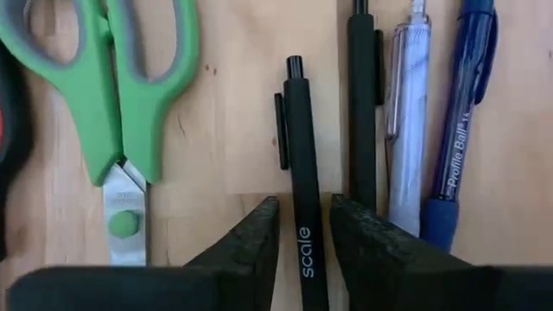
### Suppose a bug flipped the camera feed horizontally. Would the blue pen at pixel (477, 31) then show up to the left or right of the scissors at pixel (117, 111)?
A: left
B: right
A

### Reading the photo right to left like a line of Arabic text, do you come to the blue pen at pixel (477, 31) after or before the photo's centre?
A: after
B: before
B

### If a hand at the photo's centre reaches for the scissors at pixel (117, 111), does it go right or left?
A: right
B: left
B

